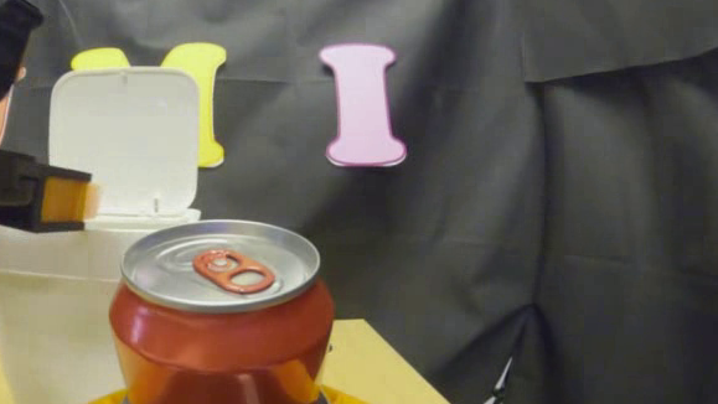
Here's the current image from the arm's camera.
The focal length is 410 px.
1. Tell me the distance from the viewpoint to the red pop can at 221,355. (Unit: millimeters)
78 mm
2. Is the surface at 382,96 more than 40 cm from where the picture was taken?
Yes
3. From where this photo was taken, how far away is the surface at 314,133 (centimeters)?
79.0 cm
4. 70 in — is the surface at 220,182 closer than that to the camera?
Yes
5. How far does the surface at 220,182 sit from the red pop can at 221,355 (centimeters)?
72.7 cm
